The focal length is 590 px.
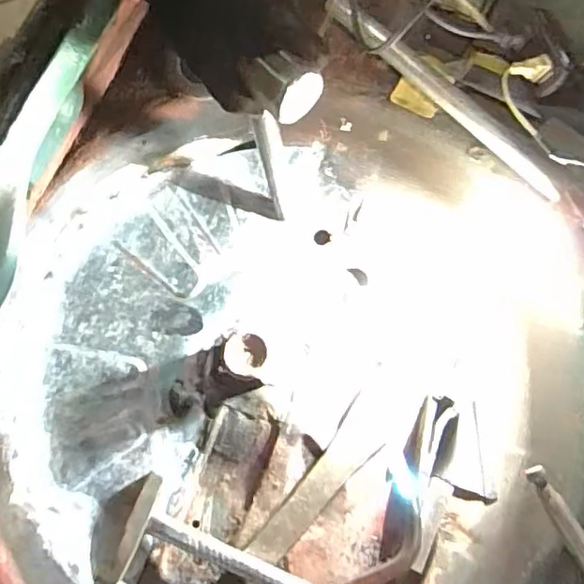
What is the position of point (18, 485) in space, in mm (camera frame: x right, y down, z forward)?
(-300, 208, 644)

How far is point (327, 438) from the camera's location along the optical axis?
0.685 metres

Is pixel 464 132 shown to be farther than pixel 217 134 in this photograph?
No

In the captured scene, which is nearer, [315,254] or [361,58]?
[361,58]

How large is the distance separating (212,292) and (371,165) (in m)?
0.264

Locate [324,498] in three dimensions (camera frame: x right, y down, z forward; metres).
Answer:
(0.034, 0.229, 0.683)

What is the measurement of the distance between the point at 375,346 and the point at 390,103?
0.286 meters

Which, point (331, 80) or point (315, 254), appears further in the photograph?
point (315, 254)

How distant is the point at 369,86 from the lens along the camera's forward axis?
26.38 inches

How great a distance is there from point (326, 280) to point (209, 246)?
0.514 feet

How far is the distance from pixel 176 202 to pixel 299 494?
38.6 centimetres

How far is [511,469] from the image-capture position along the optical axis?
0.696m

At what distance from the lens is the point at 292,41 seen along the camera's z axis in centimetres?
42.4

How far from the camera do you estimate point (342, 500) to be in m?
0.696

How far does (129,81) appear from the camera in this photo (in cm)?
65.9

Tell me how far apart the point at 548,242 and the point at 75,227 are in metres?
0.586

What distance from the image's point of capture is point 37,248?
658 mm

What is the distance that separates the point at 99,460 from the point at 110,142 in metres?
0.363

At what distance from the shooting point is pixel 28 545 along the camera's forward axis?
59.4 cm

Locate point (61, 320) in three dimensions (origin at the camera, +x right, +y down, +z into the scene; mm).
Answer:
(-284, 32, 713)

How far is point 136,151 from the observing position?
67.7 cm
